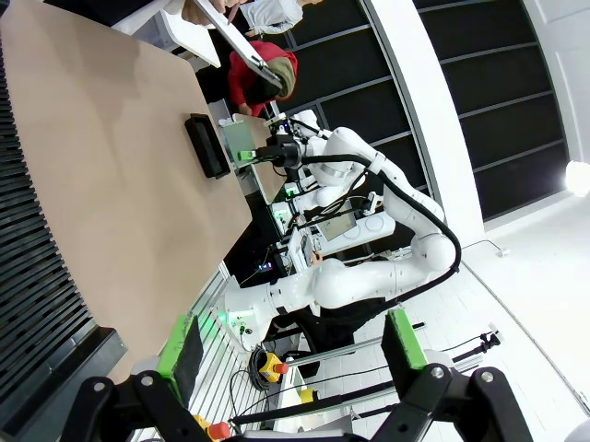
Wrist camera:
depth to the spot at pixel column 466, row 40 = 394.5 cm
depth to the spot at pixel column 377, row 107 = 447.8 cm
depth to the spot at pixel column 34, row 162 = 31.0 cm
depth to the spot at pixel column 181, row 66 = 89.9 cm
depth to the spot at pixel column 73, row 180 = 37.5 cm
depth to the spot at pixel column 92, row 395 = 9.3 cm
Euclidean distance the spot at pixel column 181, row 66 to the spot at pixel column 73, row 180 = 67.7 cm
